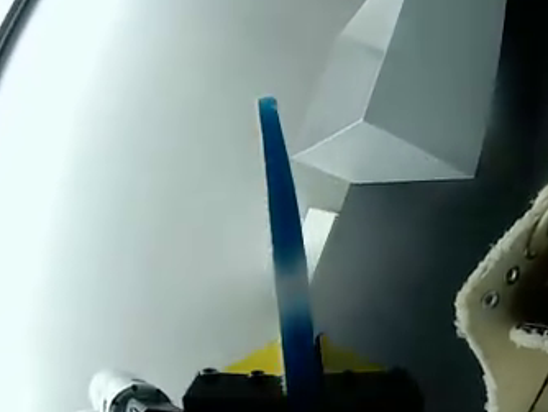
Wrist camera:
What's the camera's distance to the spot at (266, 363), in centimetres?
Maybe 9.8cm.
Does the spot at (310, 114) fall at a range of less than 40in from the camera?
Yes.
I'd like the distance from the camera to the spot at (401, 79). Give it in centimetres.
The camera is 30.4cm from the spot at (401, 79).
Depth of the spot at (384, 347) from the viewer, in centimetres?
The depth is 37.5cm.
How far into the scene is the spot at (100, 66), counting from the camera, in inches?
I'd estimate 57.7in.
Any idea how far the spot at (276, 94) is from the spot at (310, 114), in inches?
37.8in
